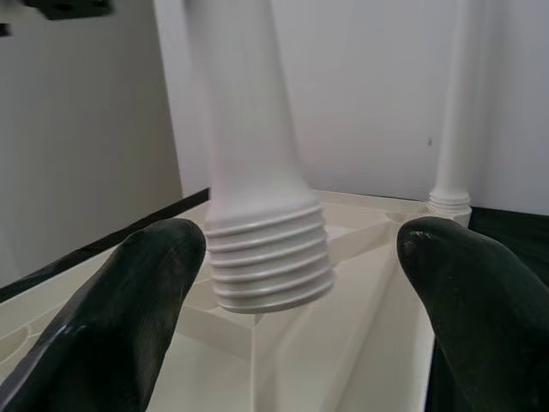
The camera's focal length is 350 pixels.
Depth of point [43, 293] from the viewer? Approx. 33.8 cm
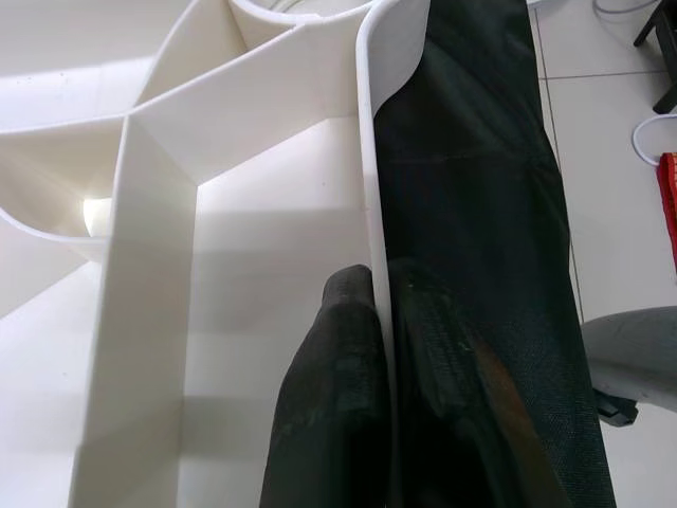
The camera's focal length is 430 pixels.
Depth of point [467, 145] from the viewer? Approx. 13.3 cm
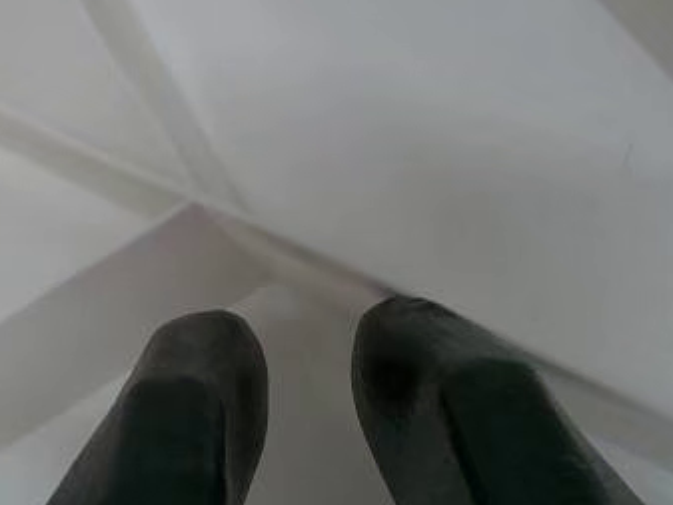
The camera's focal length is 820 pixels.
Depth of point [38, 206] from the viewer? Approx. 13.4 cm
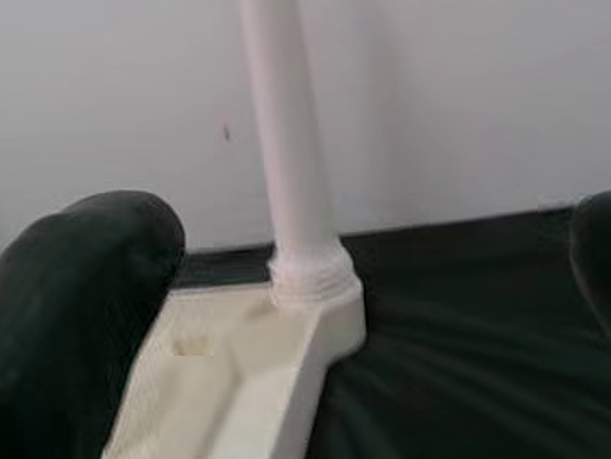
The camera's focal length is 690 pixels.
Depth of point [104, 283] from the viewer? Approx. 7.8 cm
